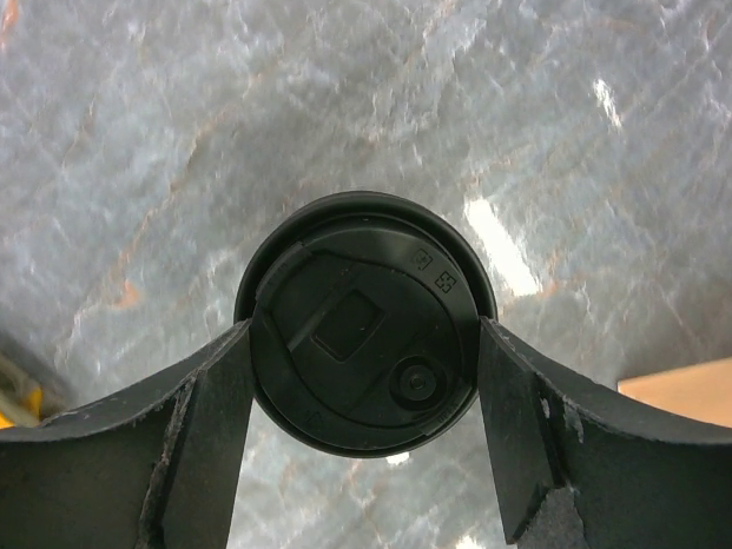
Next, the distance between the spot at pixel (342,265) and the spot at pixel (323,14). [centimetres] 18.8 centimetres.
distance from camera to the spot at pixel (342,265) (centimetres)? 14.0 centimetres.
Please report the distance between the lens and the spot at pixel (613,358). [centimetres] 30.0 centimetres.
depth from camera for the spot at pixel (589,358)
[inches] 11.8 inches.
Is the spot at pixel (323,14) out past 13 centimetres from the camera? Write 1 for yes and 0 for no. 1
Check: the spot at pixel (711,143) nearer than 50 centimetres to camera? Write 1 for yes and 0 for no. 1
